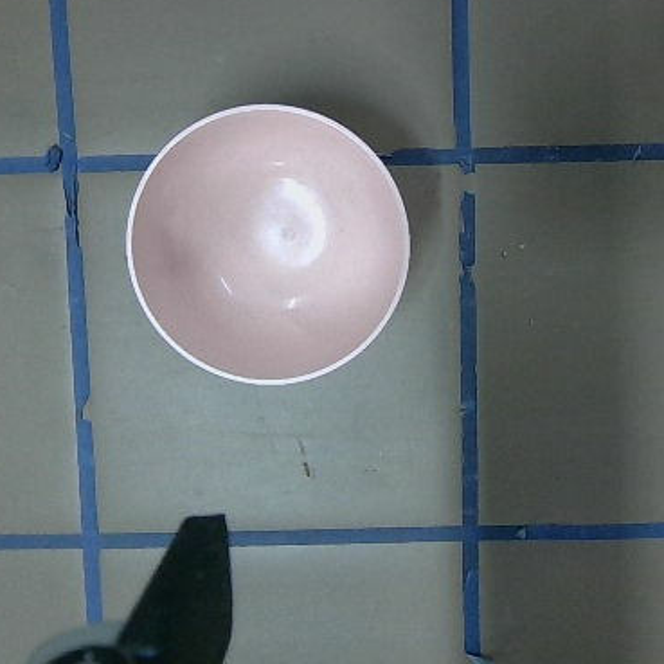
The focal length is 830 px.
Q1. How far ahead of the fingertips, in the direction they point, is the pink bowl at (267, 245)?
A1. 0.343 m.

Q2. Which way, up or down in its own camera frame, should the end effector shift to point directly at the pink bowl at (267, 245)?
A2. Up.

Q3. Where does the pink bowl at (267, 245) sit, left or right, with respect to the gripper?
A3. Left.

